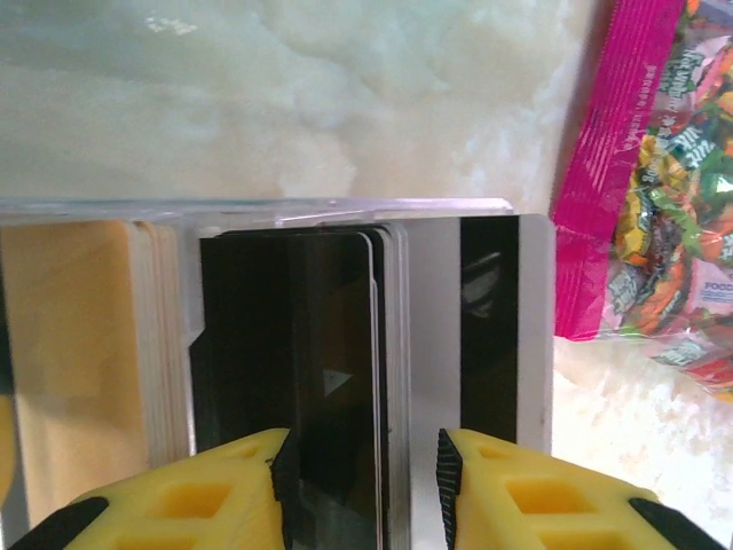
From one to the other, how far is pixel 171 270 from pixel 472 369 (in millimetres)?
63

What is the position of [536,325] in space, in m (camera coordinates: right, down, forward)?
(0.037, 0.010, 0.097)

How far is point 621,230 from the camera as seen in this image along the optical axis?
0.632 ft

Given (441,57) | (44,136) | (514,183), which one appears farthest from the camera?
(514,183)

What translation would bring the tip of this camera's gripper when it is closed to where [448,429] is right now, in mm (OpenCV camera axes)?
(17, -4, 2)

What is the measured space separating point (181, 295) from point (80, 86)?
2.81 inches

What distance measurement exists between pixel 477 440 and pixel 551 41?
18.3 cm

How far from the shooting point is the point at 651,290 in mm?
196

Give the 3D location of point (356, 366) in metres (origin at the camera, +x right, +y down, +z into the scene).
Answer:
(-0.002, 0.016, 0.081)

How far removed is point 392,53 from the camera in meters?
0.155

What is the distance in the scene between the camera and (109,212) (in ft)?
0.383

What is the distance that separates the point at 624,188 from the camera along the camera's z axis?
0.618ft

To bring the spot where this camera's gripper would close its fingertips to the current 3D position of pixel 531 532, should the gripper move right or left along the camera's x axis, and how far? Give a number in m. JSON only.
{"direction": "right", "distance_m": 0.020}

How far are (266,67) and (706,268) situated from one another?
0.200 metres

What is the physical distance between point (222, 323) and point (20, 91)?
7.8 centimetres

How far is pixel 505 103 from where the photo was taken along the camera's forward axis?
0.183 meters

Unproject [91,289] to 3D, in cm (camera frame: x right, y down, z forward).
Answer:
(-4.7, 0.2, 7.6)

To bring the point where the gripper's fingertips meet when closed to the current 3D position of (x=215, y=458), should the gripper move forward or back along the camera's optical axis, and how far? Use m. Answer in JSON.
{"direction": "back", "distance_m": 0.018}

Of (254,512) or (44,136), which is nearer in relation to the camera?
(254,512)

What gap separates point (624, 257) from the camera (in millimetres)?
193

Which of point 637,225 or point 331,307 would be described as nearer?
point 331,307

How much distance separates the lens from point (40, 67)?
108 millimetres

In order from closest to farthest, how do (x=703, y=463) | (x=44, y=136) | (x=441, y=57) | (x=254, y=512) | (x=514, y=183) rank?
(x=254, y=512) → (x=44, y=136) → (x=441, y=57) → (x=514, y=183) → (x=703, y=463)

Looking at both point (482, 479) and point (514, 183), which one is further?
point (514, 183)

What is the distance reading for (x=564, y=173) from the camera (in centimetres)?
20.3

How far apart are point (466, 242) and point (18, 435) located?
0.322 ft

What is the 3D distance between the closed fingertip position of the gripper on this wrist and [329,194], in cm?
8.4
